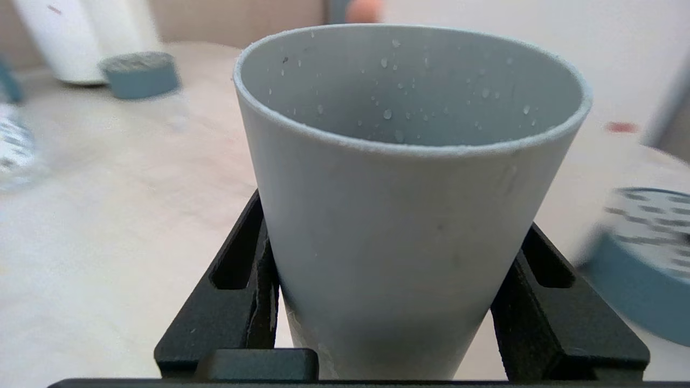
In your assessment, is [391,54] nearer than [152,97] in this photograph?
Yes

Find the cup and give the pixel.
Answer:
(401, 215)

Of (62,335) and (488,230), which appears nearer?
(488,230)

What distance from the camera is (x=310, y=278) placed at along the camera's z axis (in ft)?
0.278

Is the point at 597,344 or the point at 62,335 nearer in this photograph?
the point at 597,344

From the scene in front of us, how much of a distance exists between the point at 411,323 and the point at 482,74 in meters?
0.078

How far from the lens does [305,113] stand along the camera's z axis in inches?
4.57

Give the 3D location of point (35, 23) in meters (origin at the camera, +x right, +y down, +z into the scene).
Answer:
(-0.593, -0.335, 0.672)

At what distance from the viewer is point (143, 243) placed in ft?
1.184

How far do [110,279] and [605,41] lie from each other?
40.6 cm

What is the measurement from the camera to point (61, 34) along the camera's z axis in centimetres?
67.7

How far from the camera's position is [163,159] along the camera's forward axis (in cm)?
50.5

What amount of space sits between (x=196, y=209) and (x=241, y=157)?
0.122 meters

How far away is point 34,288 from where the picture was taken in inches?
12.36

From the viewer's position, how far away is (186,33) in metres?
1.083

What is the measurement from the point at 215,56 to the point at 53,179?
0.569 metres

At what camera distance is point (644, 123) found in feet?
0.729

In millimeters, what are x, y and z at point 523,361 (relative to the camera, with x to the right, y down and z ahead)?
(43, 40, 86)
